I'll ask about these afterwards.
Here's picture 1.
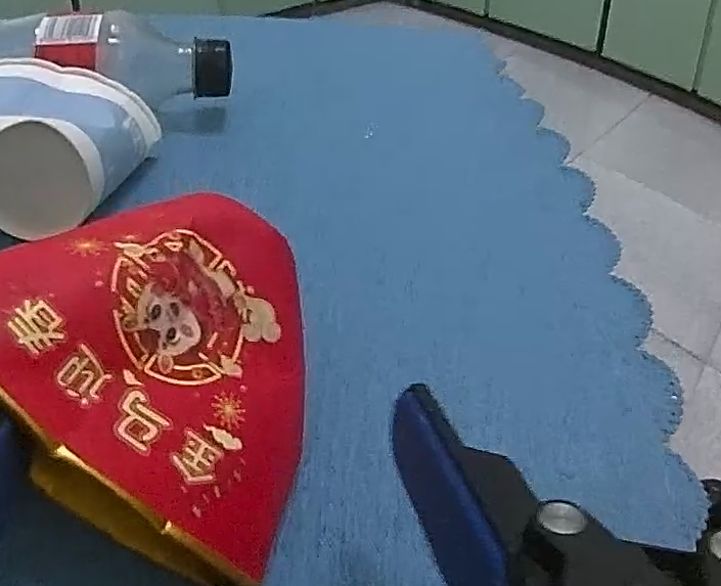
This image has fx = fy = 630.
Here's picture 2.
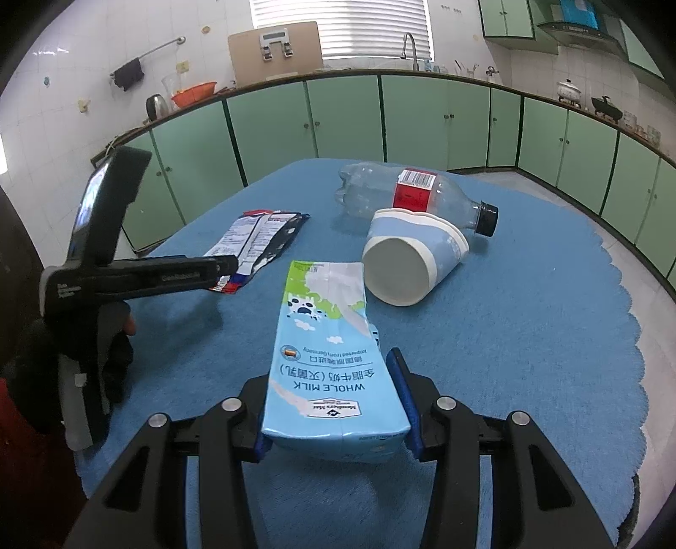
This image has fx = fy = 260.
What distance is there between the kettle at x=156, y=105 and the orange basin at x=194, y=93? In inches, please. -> 18.9
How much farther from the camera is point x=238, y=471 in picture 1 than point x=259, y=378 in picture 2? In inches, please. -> 1.2
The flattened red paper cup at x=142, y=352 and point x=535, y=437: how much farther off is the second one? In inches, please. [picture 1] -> 2.1
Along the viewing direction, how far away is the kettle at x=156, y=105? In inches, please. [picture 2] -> 40.3
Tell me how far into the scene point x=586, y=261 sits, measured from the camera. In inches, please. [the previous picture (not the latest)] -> 9.0
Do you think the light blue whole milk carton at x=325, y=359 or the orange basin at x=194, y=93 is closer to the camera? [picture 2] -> light blue whole milk carton
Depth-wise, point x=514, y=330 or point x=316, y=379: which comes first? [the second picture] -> point x=316, y=379
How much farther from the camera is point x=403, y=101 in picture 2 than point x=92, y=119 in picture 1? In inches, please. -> 40.1
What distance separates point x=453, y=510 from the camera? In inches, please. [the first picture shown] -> 3.5
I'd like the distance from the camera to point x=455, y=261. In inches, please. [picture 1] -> 8.9
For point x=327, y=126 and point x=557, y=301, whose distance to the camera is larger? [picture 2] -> point x=327, y=126
